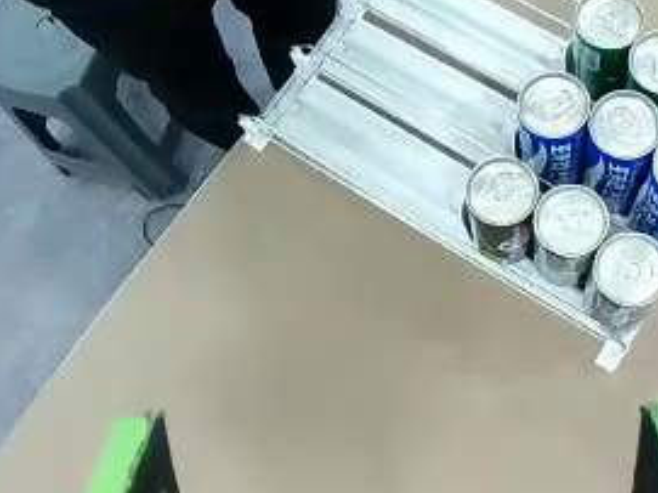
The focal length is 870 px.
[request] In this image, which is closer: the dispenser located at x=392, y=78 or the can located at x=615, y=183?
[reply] Closer: the can
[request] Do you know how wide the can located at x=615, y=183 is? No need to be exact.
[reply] Close to 4 centimeters.
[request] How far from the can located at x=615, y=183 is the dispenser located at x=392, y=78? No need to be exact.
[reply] I get 25 centimeters.
